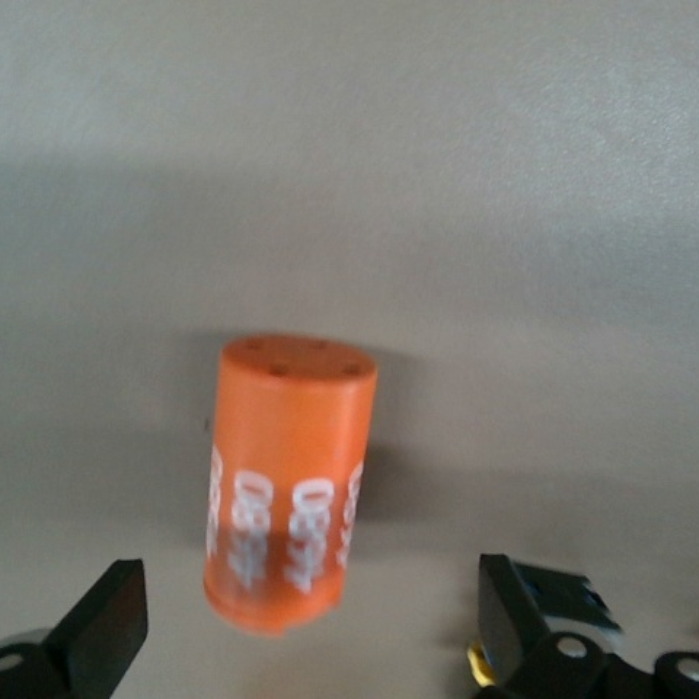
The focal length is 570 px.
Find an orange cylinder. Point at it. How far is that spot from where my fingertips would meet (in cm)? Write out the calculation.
Where the fingertips would meet: at (315, 569), depth ≈ 16.4 cm
Orange cylinder: at (293, 414), depth ≈ 14.9 cm
Ahead = object depth - fingertip depth = 14.9 - 16.4 = -1.5 cm
Right of the fingertips ≈ -0.5 cm
Down from the fingertips ≈ -4.7 cm
Straight-line distance = sqrt(ahead^2 + right^2 + down^2) = sqrt((-1.5)^2 + (-0.5)^2 + (-4.7)^2) = 5.0 cm
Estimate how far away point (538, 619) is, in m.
0.117
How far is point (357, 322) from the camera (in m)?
0.181
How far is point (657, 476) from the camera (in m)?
0.197
